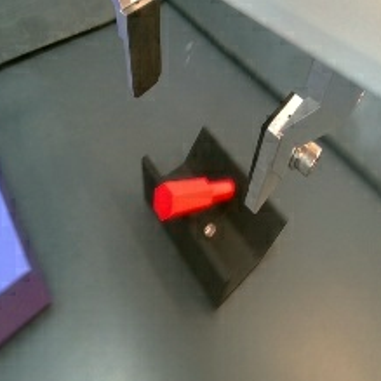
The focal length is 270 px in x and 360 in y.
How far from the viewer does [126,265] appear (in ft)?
0.87

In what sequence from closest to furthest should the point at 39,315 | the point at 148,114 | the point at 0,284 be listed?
the point at 0,284 < the point at 39,315 < the point at 148,114

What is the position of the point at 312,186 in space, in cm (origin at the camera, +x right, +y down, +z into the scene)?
(14.6, -0.3, 33.3)

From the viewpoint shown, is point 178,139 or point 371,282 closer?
point 371,282

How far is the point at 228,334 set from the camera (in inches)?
9.57

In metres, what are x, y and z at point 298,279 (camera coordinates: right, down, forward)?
(0.107, 0.066, 0.275)

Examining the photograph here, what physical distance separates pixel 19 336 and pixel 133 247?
11.2 centimetres

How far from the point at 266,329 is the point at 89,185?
0.21 m

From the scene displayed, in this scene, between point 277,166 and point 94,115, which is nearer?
point 277,166

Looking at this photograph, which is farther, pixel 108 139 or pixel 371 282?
pixel 108 139

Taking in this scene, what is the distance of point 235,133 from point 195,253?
16.7 cm

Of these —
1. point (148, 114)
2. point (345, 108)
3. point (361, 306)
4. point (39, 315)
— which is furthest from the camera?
point (148, 114)

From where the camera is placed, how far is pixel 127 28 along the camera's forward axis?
14.0 cm

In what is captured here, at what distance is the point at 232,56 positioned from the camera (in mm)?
445

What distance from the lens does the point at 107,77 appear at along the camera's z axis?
1.309ft

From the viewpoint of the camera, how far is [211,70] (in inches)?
16.83

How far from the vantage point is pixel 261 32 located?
1.378 ft

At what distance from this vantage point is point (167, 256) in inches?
10.74

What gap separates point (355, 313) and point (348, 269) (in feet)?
0.12

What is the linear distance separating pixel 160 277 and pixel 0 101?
293mm

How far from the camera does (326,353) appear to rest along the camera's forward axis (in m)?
0.24

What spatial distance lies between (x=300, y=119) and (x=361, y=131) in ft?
1.01

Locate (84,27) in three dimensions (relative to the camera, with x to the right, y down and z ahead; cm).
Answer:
(-17.6, -20.4, 43.9)
